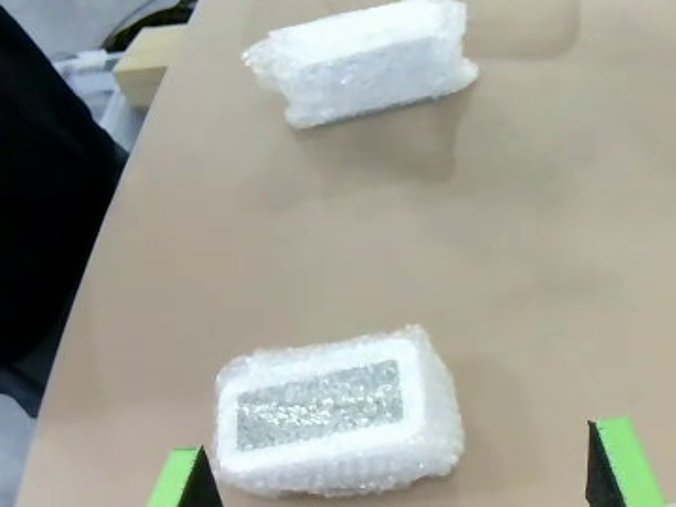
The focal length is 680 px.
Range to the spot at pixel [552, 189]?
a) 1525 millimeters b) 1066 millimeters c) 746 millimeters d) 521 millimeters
d) 521 millimeters

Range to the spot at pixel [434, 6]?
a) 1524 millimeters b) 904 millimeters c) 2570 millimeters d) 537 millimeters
d) 537 millimeters

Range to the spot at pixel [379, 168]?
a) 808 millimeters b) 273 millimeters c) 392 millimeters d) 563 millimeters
d) 563 millimeters

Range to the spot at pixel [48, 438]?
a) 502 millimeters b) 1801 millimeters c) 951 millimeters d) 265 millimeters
a) 502 millimeters

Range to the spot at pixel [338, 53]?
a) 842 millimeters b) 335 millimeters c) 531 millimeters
c) 531 millimeters

